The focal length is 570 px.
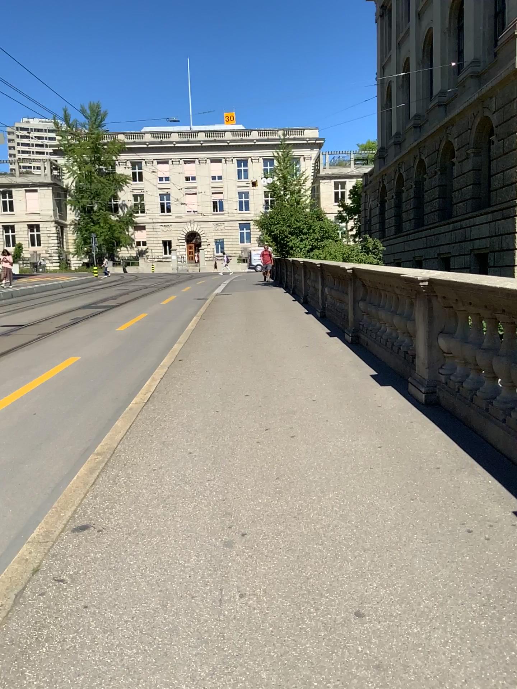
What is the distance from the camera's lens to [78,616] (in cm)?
223

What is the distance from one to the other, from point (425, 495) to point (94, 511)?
1.76 meters

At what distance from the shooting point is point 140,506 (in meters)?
3.11

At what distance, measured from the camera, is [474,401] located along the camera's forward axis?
3.98 metres

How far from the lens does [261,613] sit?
2.17 m

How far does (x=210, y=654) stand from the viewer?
1977 mm

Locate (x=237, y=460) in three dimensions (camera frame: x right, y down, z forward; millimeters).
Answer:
(-143, 744, 3627)

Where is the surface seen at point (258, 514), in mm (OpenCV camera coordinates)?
(-6, 895, 2994)

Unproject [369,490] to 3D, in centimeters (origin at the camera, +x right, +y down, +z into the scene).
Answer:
(60, 81, 315)

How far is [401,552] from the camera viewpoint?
2523 millimetres

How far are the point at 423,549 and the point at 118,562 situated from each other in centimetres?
136

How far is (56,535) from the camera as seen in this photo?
9.42 feet

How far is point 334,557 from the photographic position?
99.3 inches

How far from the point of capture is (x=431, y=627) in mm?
2031

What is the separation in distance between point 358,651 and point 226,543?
0.91 meters
